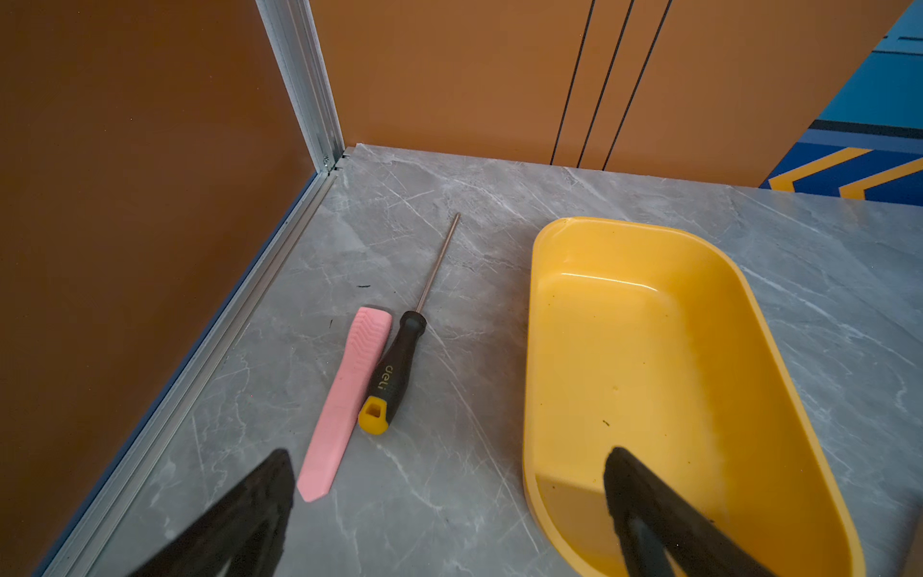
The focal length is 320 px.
**Quick sanity check: is the pink ridged strip located at (345, 395) closer than 10 cm to the end effector tips?
1. Yes
2. No**
2.

**how far to the black screwdriver located at (394, 370) from the fingertips
1. 16.1 cm
2. 5.8 cm
3. 26.8 cm
4. 9.6 cm**
1.

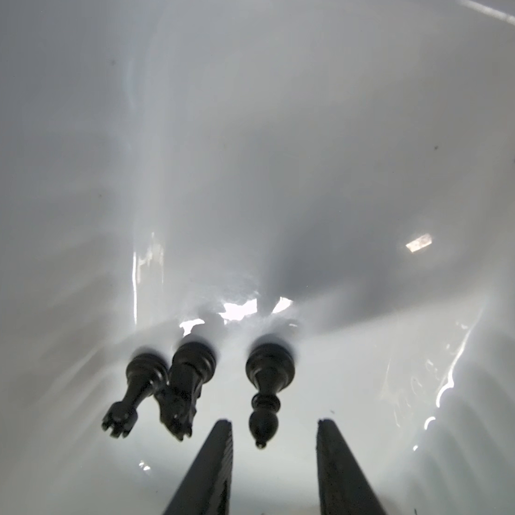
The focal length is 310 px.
**Quick sanity check: is the rook located at (137, 388) closer than 3 cm to the end effector tips?
1. No
2. Yes**
1.

**how far to the knight located at (185, 382) from the fingertips
1. 2.2 cm
2. 7.3 cm
3. 4.0 cm
4. 13.1 cm**
3.

